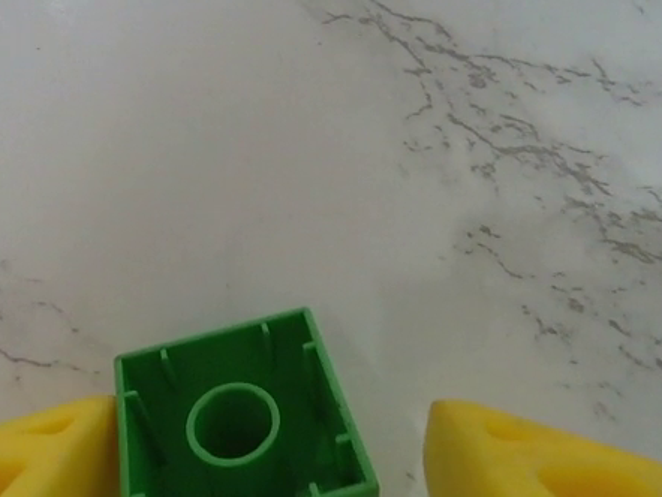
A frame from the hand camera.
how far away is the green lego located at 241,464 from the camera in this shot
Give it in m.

About 0.075 metres from the camera.

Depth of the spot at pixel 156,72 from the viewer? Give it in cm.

Roughly 10.2 centimetres.

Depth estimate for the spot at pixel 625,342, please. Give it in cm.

Maybe 11.3 centimetres.

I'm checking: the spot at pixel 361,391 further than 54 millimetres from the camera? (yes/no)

Yes

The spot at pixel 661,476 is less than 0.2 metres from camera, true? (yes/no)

Yes

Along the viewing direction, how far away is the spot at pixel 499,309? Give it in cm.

That's 11.0 centimetres.

